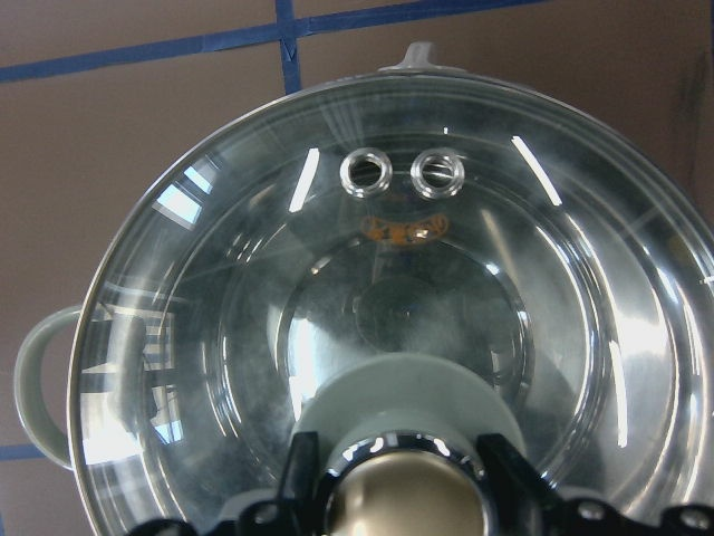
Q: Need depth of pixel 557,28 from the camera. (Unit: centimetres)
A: 29 centimetres
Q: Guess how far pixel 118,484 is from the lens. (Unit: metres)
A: 0.20 metres
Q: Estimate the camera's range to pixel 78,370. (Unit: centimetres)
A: 19 centimetres
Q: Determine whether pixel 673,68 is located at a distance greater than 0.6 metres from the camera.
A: No
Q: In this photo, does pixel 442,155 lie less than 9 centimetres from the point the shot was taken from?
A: No
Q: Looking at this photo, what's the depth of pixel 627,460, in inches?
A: 8 inches
